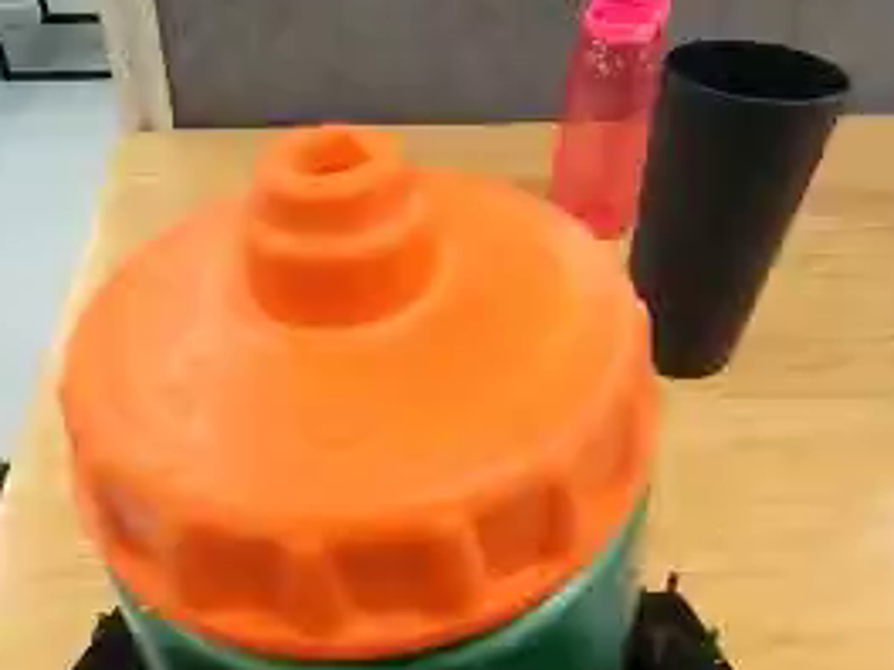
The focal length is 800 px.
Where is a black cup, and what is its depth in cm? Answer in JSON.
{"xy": [750, 113], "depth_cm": 36.5}
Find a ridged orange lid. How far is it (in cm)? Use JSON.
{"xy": [357, 400], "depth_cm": 7.6}
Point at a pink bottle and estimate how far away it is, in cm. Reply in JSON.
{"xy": [614, 79], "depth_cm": 51.7}
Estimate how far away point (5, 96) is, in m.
2.59
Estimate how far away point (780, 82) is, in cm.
42.3
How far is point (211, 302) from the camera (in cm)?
8.2
